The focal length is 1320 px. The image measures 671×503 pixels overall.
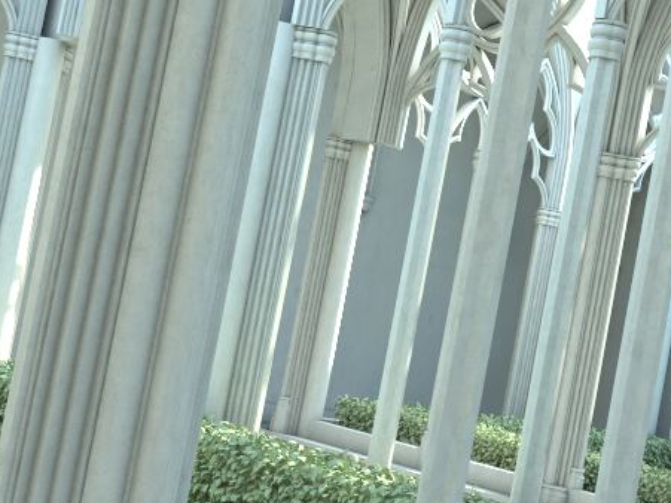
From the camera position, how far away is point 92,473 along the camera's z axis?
3.80 m

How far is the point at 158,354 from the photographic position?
3.84 metres

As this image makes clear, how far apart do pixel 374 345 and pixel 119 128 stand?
1975 centimetres

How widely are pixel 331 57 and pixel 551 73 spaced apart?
31.4ft

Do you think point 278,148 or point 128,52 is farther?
point 278,148

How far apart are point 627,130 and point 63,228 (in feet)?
35.1

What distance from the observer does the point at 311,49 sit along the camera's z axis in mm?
10409

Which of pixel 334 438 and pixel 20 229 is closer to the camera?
pixel 20 229

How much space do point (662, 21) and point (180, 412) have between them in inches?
432

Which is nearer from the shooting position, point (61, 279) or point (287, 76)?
point (61, 279)

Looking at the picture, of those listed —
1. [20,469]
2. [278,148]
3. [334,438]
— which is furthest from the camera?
[334,438]

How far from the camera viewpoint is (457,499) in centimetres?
515

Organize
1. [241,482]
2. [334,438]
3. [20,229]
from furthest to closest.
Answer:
[334,438]
[20,229]
[241,482]

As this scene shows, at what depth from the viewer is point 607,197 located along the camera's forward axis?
1371cm

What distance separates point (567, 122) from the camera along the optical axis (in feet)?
64.6

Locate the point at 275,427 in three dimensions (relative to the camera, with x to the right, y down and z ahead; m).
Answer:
(-0.73, 2.17, 16.20)

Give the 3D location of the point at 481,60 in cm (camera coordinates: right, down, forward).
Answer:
(170, -223, 1538)

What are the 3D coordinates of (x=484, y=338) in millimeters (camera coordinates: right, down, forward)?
(585, 342, 5175)

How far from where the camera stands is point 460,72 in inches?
371

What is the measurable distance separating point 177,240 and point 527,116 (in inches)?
74.8

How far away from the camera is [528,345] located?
19.6 meters

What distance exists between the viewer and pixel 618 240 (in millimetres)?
13657

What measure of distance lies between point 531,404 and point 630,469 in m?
2.38
